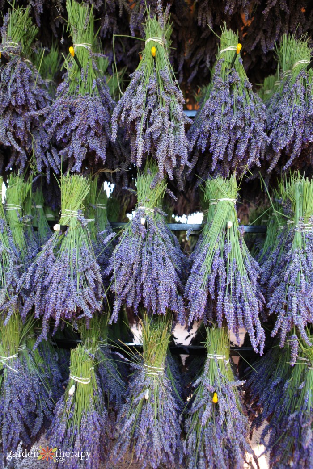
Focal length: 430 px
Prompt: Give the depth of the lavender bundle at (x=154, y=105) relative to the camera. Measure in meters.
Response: 1.055 m.

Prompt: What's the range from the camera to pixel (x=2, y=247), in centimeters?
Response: 109.7 cm.

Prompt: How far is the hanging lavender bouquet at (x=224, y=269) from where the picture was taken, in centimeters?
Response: 99.6 cm.

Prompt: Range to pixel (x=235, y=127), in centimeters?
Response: 108.0 cm.

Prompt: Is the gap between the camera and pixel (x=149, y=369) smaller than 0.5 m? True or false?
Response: False.

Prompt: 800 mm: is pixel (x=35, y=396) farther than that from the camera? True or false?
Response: True.

